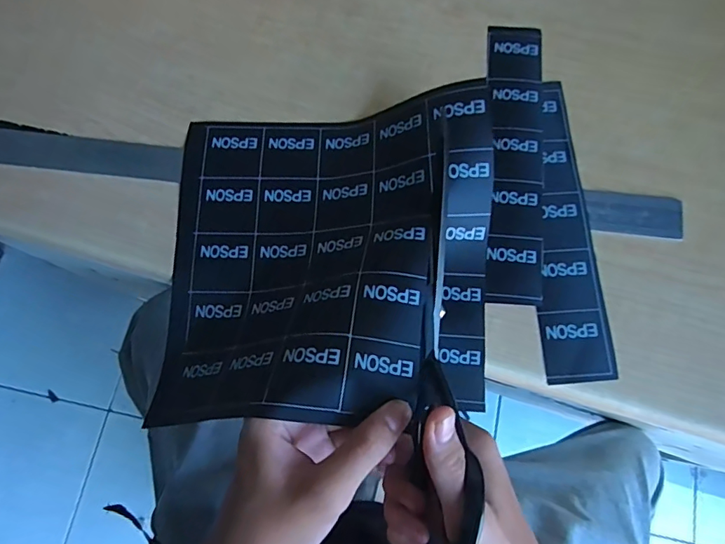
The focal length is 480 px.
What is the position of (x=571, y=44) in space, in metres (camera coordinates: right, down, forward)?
(0.155, -0.169, 0.358)

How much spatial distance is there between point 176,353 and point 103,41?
24.3 centimetres

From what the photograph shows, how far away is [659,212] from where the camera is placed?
12.57 inches

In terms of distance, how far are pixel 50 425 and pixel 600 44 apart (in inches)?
51.35

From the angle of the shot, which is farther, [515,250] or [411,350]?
[515,250]

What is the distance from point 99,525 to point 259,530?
1001 millimetres

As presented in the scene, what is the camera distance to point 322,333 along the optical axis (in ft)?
0.86

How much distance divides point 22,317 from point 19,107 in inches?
36.95

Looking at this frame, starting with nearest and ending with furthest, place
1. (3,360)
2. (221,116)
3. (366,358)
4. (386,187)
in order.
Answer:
1. (366,358)
2. (386,187)
3. (221,116)
4. (3,360)

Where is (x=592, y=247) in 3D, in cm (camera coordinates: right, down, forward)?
(15.0, -1.6, 31.5)

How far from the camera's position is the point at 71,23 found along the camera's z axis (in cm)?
36.3

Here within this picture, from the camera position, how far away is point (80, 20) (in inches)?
14.32

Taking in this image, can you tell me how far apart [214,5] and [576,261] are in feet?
1.07

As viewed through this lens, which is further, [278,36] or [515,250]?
[278,36]

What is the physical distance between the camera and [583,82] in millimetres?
350

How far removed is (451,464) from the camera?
0.736 feet

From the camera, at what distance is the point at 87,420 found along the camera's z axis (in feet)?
3.80

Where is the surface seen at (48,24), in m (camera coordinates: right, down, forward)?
(-0.236, -0.186, 0.363)

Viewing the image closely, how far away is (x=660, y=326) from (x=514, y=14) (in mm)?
248

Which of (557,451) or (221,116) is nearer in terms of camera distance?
(221,116)

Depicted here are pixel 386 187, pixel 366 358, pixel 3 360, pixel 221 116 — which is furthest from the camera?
pixel 3 360

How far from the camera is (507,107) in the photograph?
344mm

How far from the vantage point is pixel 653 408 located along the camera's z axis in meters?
0.29
